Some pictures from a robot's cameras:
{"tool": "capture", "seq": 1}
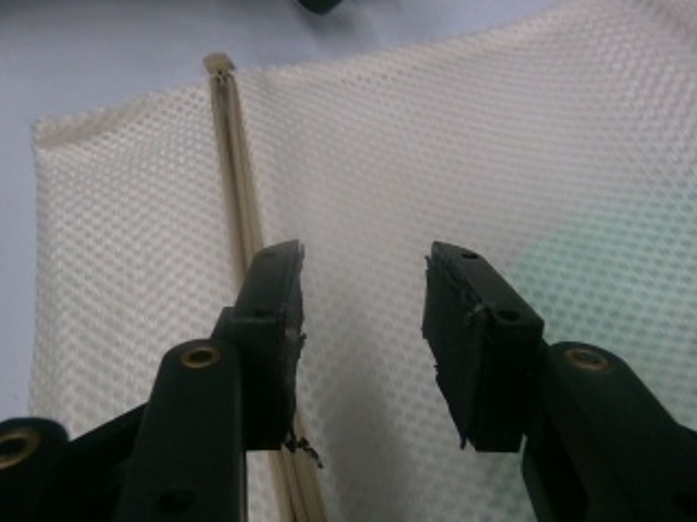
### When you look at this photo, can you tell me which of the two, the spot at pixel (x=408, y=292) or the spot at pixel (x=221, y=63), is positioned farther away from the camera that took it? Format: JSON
{"value": "spot at pixel (x=221, y=63)"}

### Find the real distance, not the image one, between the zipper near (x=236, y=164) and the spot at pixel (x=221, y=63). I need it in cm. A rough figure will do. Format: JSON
{"value_cm": 6}

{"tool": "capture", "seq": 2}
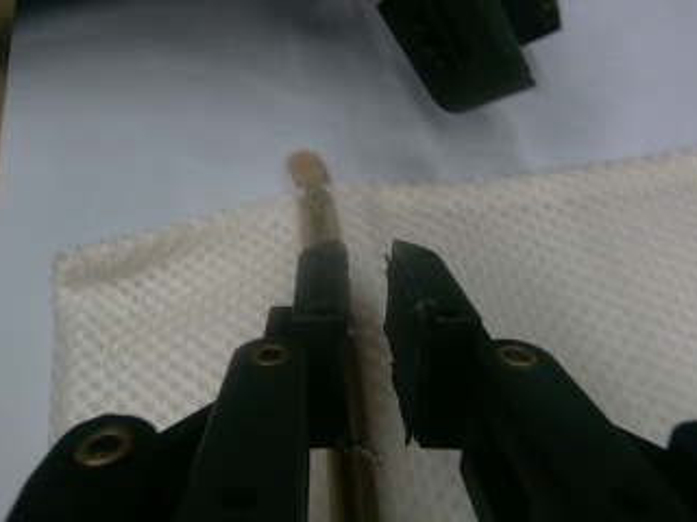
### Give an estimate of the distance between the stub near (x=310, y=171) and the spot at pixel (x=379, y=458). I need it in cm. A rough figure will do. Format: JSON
{"value_cm": 9}

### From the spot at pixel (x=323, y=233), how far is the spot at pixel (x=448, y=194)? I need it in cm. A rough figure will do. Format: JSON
{"value_cm": 4}

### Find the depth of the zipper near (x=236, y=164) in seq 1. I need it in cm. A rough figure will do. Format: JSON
{"value_cm": 17}

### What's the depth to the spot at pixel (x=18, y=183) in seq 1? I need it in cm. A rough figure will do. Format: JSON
{"value_cm": 17}

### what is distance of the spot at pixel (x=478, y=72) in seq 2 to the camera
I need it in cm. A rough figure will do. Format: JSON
{"value_cm": 14}

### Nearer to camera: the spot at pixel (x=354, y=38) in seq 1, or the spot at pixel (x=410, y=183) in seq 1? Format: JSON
{"value": "spot at pixel (x=410, y=183) in seq 1"}

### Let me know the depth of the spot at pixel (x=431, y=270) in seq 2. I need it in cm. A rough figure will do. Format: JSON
{"value_cm": 8}

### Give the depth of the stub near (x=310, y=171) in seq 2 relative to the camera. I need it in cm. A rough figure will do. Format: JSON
{"value_cm": 15}

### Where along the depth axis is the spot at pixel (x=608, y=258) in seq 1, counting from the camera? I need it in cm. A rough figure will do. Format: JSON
{"value_cm": 16}

